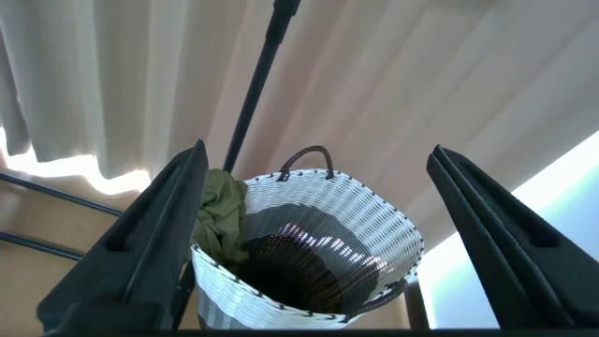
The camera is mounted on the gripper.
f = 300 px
The spot at pixel <19, 312> or the spot at pixel <477, 303>, which one's closer? the spot at pixel <19, 312>
How far does the spot at pixel <19, 312> sit from the spot at pixel <391, 276>? 841 millimeters
Find the depth of the spot at pixel <240, 301>. 474 millimeters
Please verify whether the lens is less than 500 millimeters from the spot at pixel <391, 276>. Yes or no? no
Estimate the distance from the camera to the spot at pixel <232, 30>. 658 millimeters
Say the depth of the spot at pixel <286, 237>. 908 millimeters
Determine whether the spot at pixel <107, 185> is positioned at a distance of less than 400 millimeters from the camera. Yes or no? no
